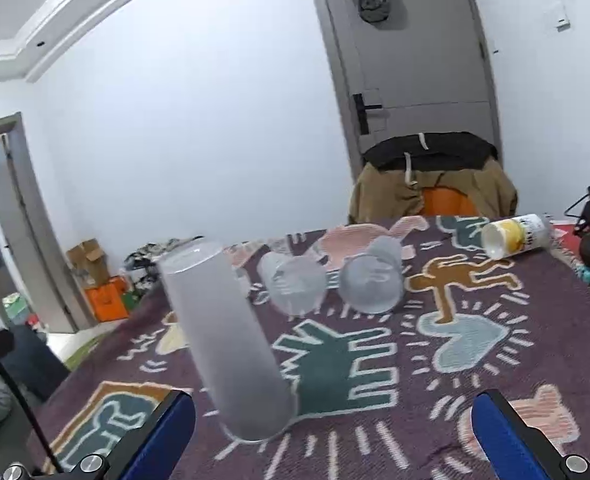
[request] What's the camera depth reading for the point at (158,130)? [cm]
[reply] 199 cm
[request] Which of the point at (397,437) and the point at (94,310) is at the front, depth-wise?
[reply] the point at (397,437)
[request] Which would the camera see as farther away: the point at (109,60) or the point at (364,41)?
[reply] the point at (109,60)
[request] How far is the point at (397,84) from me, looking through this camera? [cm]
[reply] 161 cm
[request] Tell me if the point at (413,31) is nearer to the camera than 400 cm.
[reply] yes
